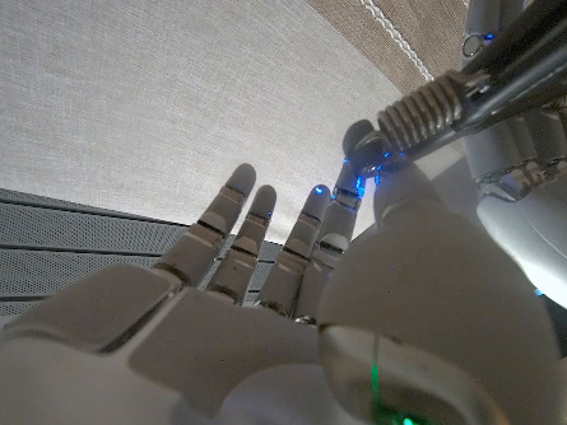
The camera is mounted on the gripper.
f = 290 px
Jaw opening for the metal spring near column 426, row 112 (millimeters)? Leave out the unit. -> 17
